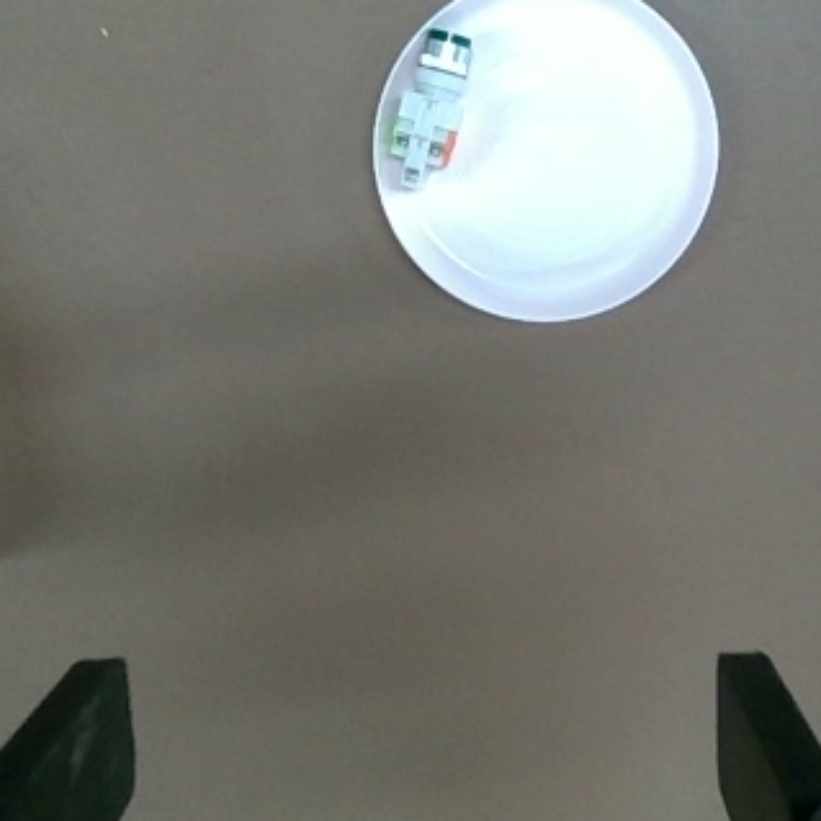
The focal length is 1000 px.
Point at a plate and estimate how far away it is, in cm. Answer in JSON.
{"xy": [572, 194], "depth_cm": 55.4}
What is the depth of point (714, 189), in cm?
55.0
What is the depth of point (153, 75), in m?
0.553
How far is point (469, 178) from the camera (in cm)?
55.5
